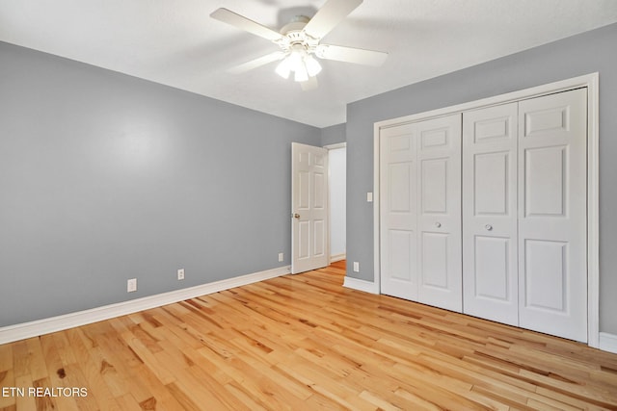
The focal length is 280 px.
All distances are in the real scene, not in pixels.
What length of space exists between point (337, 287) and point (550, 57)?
3.21 meters

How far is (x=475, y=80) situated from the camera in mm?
2768

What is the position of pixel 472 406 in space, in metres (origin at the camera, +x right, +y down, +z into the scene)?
(0.92, 1.13, 1.58)

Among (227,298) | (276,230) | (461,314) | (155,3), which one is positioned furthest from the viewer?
(276,230)

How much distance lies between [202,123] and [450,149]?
2.92 m

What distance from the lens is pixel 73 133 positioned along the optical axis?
2627mm

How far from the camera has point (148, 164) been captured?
3098mm

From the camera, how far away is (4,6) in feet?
6.23

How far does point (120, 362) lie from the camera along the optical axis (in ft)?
6.70

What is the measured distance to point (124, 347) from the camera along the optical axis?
2240mm

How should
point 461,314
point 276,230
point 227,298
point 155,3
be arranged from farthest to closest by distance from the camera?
point 276,230 → point 227,298 → point 461,314 → point 155,3

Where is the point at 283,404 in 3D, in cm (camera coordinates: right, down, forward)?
(-14, 114, 161)

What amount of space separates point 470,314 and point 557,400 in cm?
122

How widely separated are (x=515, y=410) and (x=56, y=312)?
355 centimetres

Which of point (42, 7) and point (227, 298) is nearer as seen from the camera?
point (42, 7)

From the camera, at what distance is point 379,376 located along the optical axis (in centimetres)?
185

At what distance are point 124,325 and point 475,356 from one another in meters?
3.02

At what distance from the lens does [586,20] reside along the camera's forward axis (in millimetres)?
2076

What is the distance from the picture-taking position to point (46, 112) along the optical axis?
2500 millimetres

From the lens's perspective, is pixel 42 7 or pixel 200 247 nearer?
pixel 42 7

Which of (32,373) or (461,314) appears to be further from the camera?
(461,314)

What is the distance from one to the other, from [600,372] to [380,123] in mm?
2851

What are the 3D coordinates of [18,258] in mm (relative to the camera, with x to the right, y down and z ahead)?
(-2445, 448, 2373)
